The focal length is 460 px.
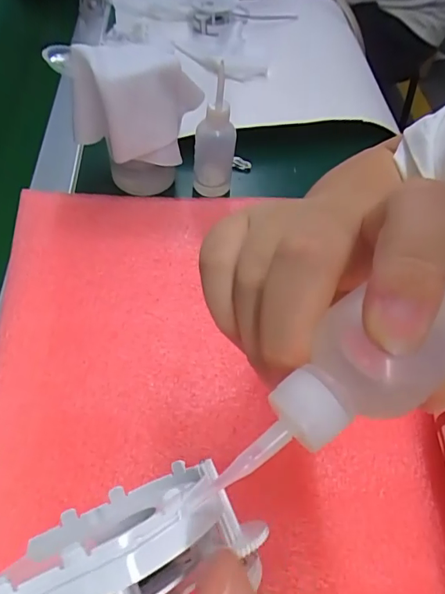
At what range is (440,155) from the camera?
29.0 cm

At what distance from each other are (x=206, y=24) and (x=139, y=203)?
1.057ft

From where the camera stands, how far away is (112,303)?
343 millimetres

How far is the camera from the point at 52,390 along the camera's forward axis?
298 mm

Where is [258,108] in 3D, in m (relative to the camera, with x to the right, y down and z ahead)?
(0.050, -0.259, 0.626)

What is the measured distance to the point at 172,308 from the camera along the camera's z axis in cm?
34.3

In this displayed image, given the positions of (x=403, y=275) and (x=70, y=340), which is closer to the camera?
(x=403, y=275)

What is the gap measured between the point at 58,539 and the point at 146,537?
0.213 feet

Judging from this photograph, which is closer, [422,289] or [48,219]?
[422,289]

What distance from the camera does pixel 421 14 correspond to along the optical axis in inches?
33.09

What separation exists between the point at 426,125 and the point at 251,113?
1.163ft

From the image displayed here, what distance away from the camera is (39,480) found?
0.865ft

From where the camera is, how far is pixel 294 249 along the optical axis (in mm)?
122

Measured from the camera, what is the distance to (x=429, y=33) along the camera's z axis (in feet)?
3.358

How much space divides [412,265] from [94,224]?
1.036ft

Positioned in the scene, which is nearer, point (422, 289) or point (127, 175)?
point (422, 289)

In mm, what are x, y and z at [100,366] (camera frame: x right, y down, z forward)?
(-83, 48, 312)

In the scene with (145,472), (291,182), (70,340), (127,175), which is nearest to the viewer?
(145,472)

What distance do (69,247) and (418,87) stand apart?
1.348m

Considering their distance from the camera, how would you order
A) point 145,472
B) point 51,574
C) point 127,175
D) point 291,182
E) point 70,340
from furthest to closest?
point 291,182, point 127,175, point 70,340, point 145,472, point 51,574

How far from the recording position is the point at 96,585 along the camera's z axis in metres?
0.105

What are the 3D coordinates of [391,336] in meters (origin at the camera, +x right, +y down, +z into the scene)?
(0.039, 0.009, 0.106)

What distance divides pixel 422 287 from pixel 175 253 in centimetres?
28.1
